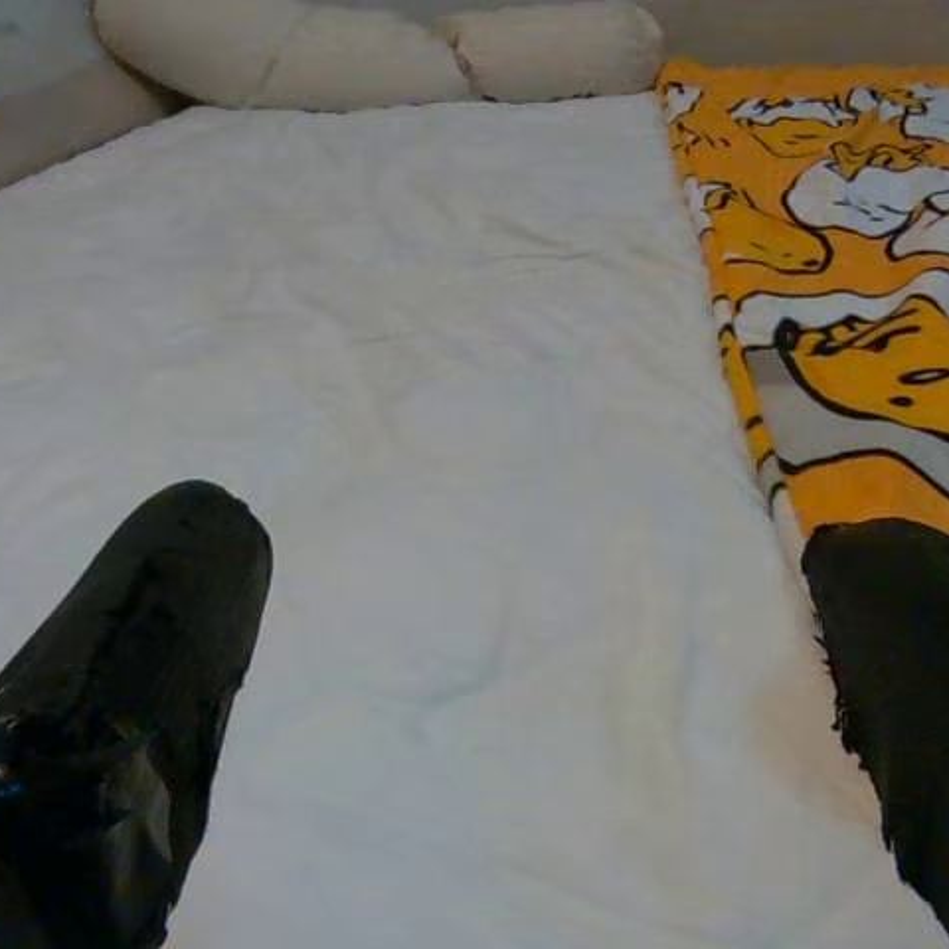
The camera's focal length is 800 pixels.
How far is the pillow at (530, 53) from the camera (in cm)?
101.4
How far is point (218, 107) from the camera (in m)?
1.090
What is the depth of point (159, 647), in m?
0.070
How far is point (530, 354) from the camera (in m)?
0.487
